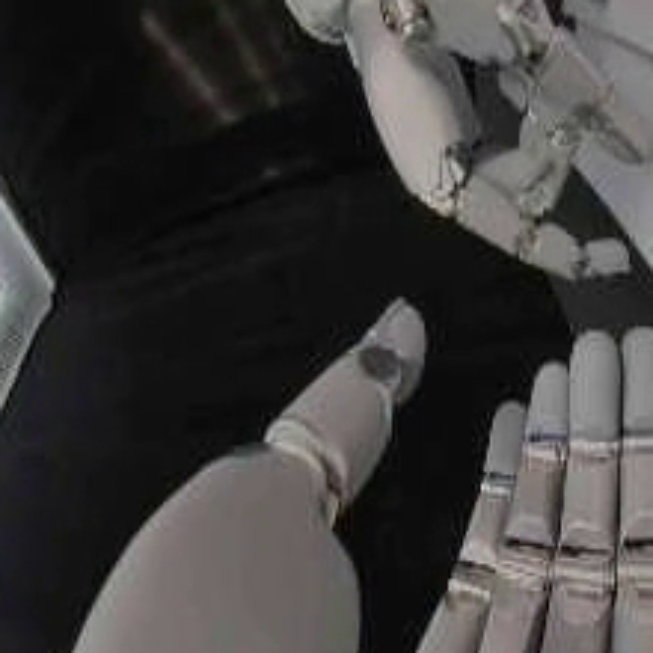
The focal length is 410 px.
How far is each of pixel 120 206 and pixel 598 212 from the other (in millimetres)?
1667

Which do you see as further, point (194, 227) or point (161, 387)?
point (194, 227)

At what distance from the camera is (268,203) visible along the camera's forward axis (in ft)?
5.376

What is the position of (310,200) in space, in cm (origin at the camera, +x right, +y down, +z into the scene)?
(-6.6, -39.0, 157.9)

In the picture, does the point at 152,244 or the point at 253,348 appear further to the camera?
the point at 152,244

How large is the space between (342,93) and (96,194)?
97.3 centimetres

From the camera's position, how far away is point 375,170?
5.340 feet

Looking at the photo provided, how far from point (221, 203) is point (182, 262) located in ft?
0.859

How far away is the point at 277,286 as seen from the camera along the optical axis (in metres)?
1.291

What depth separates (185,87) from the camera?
1.329 m

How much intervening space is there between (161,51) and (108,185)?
509 mm

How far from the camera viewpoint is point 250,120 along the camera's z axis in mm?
1459

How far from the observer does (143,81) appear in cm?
128.0

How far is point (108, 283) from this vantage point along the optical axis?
1.622m

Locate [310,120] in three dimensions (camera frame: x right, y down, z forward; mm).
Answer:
(-70, -612, 1483)

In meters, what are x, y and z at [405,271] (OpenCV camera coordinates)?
(0.228, -0.135, 1.204)

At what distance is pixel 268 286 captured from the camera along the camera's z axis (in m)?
1.301

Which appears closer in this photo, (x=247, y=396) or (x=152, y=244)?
(x=247, y=396)

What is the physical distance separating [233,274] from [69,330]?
729 millimetres

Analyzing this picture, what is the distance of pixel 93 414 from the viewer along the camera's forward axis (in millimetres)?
1165

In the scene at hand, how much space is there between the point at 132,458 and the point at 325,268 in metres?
0.716
